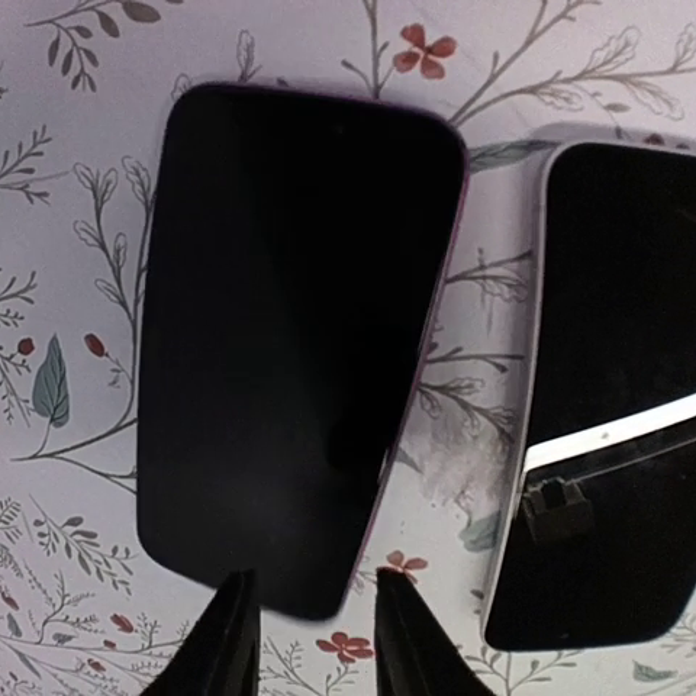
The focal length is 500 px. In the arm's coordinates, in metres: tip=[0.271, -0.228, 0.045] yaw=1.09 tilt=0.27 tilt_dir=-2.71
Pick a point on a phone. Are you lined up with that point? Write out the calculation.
Phone: at (308, 206)
Spot straight below the gripper: (345, 500)
Offset right in the picture ≈ -0.008 m
Offset up in the picture ≈ 0.075 m
Picture right, in the arm's axes = (cos(yaw), sin(yaw)) = (cos(1.09), sin(1.09)) = (0.462, 0.887)
Picture up, in the arm's axes = (-sin(yaw), cos(yaw)) = (-0.887, 0.462)
Move = offset right × picture right + offset up × picture up = -0.008 × (0.462, 0.887) + 0.075 × (-0.887, 0.462) = (-0.070, 0.028) m
Target = tip + move = (0.271, -0.228) + (-0.070, 0.028) = (0.201, -0.200) m
Length of the move = √((-0.070)² + 0.028²) = 0.075 m
Lined up (within 0.02 m)? 0.075 ≥ 0.02, so no
